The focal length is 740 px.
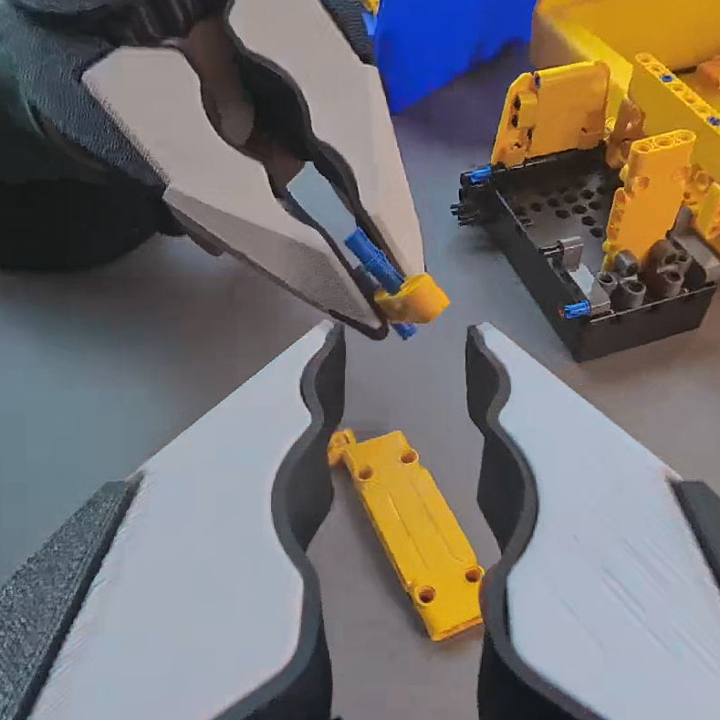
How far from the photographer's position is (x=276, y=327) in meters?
0.31

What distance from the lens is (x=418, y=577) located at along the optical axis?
22.2 cm

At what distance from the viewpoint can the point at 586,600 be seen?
0.07 metres

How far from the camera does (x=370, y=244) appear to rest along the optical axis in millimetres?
173

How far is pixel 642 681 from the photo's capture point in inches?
2.59

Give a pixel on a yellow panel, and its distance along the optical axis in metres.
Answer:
(411,532), 0.233 metres

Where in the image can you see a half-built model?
(610, 191)

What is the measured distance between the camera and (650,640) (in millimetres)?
70

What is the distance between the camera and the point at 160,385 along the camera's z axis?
29.1 centimetres

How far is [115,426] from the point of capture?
0.28 meters
